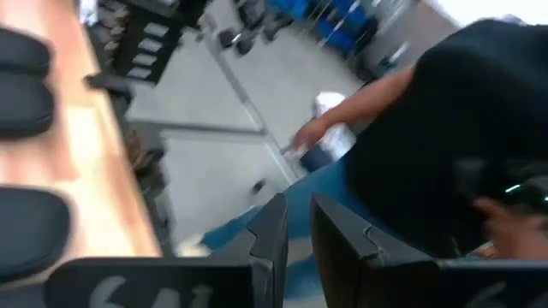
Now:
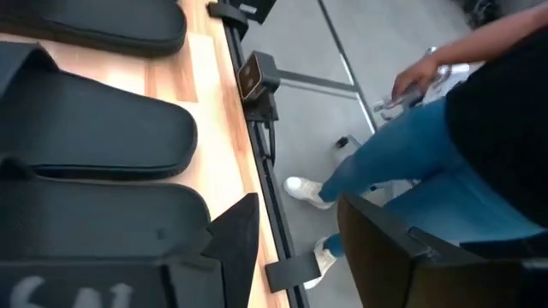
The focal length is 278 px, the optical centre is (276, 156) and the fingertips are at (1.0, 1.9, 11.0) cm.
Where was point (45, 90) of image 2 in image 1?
out of view
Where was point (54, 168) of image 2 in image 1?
out of view
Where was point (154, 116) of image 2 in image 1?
[16, 207]
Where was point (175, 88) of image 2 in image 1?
[48, 168]
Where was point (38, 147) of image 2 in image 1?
out of view
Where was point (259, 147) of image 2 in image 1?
[152, 215]
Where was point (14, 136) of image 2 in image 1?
out of view
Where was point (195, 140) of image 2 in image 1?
[72, 226]
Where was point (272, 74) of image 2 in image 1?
[157, 143]
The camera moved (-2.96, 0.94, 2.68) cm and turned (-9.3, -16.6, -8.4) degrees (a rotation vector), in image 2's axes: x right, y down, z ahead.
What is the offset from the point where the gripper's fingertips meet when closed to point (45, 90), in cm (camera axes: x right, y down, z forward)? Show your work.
Same point in image 1: out of view, so can't triangulate
Estimated depth ≈ 21.0 cm
Right of the camera ≈ -17.7 cm
Down from the camera ≈ -5.1 cm
From the fingertips = (right, down, depth) - fingertips = (-17.7, -5.1, 21.0) - (1.0, 1.9, 11.0) = (-18.7, -7.0, 10.0) cm
Is that point where the fingertips would close? no
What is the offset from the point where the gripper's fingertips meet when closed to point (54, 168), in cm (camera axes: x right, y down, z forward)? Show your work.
Same point in image 1: out of view, so can't triangulate
Estimated depth ≈ 19.6 cm
Right of the camera ≈ -15.9 cm
Down from the camera ≈ 0.8 cm
From the fingertips = (right, down, depth) - fingertips = (-15.9, 0.8, 19.6) - (1.0, 1.9, 11.0) = (-16.9, -1.1, 8.6) cm
Is that point where the fingertips would close? no
